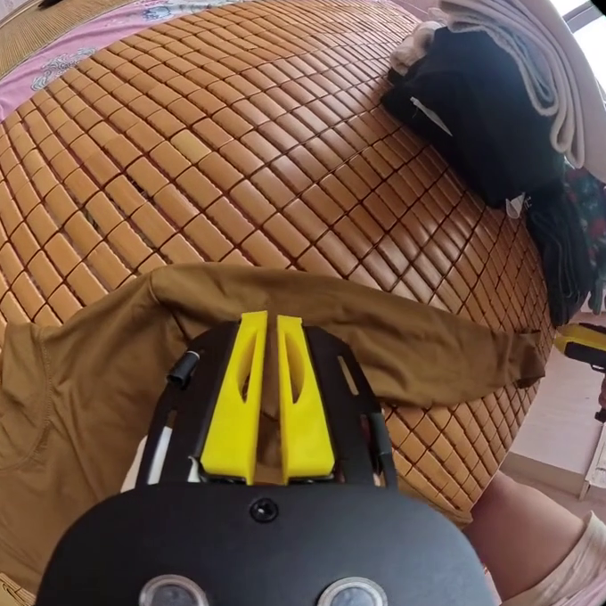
Input: What's the distance from my viewpoint to the spot at pixel (50, 315) in metres?
Output: about 0.169 metres
Input: What distance separates the spot at pixel (439, 385) from the camera in metres?
Output: about 0.296 metres
Input: I need to know which is nearer the camera, the spot at pixel (324, 493) or the spot at pixel (348, 96).
Output: the spot at pixel (324, 493)
Input: camera distance: the spot at pixel (397, 410) less than the spot at pixel (464, 208)?
Output: yes
Input: Guess how far the spot at pixel (456, 292) is from the lens. In metres, please.
Output: about 0.326 metres
